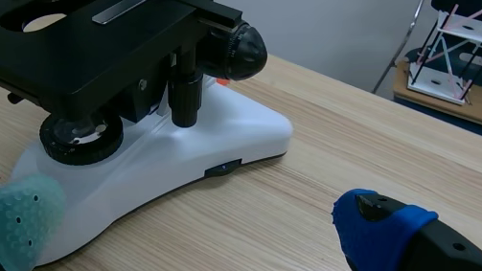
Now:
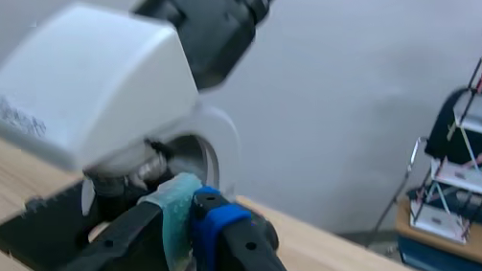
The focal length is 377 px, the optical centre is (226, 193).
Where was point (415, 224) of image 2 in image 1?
[413, 86]
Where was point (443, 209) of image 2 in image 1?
[444, 68]
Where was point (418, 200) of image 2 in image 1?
[418, 61]
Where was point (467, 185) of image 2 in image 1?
[475, 38]
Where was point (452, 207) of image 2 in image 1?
[454, 67]
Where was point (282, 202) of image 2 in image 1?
hidden
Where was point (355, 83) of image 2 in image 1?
out of view
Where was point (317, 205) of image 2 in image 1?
hidden
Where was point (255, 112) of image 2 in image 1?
out of view
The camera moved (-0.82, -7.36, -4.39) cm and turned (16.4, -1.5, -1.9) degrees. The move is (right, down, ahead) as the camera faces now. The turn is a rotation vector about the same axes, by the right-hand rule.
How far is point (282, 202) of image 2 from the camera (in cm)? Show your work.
Match in image 1: hidden, so can't triangulate
Depth by eye ≈ 152.0 cm
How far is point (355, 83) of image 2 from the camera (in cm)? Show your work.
Match in image 1: out of view, so can't triangulate
Depth by eye ≈ 124.8 cm
